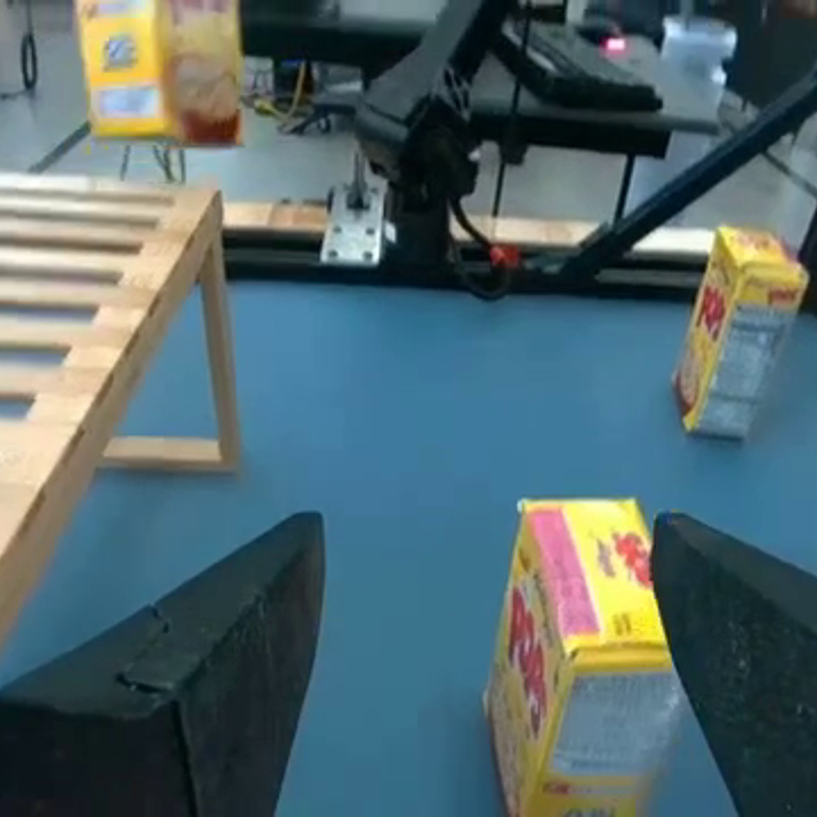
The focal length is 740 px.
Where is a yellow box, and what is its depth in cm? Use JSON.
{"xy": [157, 44], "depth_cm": 32.8}
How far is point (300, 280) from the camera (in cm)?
65.0
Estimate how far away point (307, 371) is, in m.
0.535
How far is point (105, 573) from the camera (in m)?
0.375
